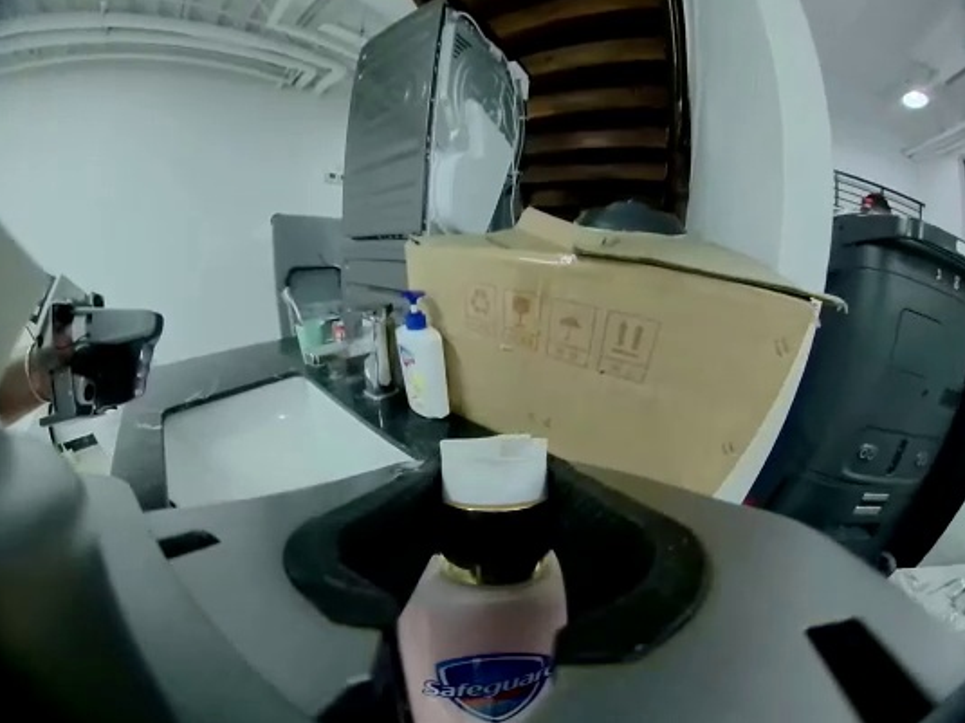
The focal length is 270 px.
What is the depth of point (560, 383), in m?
0.312
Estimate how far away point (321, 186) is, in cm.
200.7
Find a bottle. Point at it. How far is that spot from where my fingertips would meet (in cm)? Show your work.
Where the fingertips would meet: at (479, 455), depth ≈ 10.7 cm
Bottle: at (421, 343), depth ≈ 38.3 cm
Forward = object depth − fingertip depth = 38.3 − 10.7 = 27.6 cm
Right of the fingertips ≈ -10.0 cm
Down from the fingertips ≈ -3.0 cm
Straight-line distance = √(forward² + right² + down²) = √(27.6² + (-10.0)² + (-3.0)²) = 29.5 cm
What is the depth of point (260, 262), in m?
1.725
